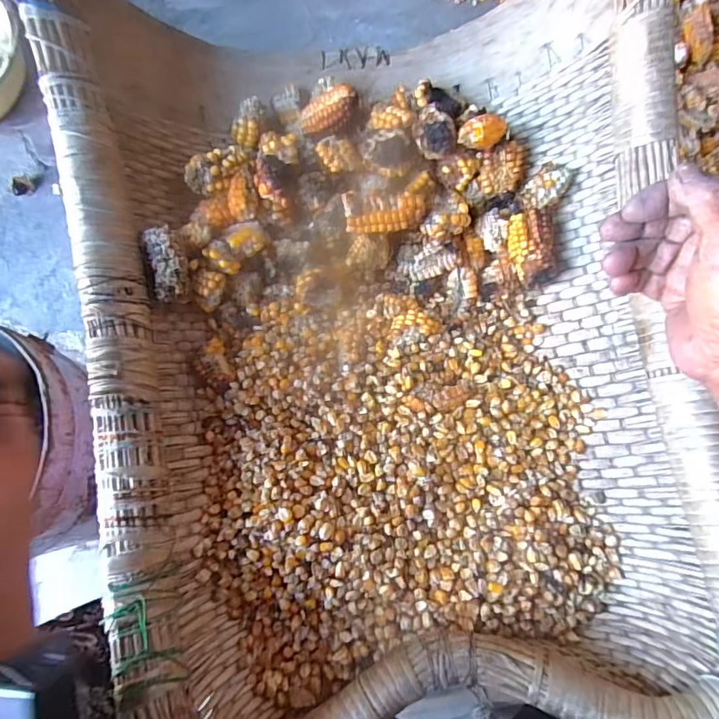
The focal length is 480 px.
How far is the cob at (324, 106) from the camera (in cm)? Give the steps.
Edges: (299, 128), (357, 94)
Real size ≈ 5.3 cm
Apparent size = √((357 − 299)² + (128 − 94)²) = 67 px
Depth = focal length × real size / apparent size = 480 × 5.3 / 67 = 38.0 cm
